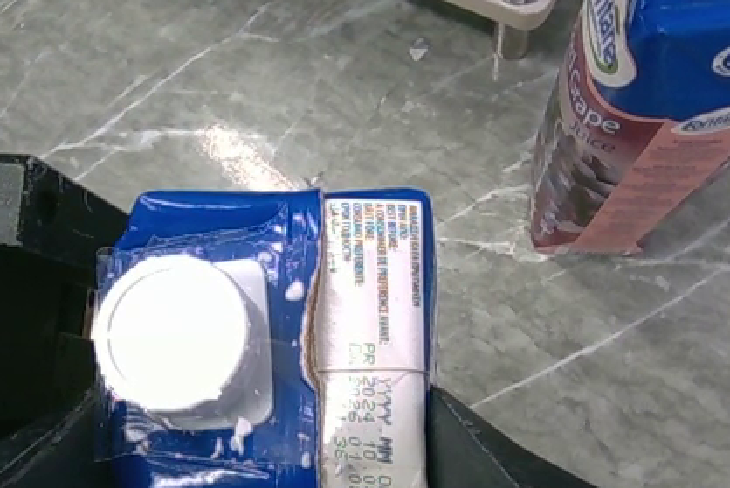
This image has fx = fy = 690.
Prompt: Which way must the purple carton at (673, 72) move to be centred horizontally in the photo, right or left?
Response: left

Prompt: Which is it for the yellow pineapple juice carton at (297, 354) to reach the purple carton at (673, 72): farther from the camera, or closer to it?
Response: farther

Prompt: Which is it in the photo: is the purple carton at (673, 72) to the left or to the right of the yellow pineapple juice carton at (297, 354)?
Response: right

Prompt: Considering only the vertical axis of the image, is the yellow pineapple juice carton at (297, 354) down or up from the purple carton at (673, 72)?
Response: down

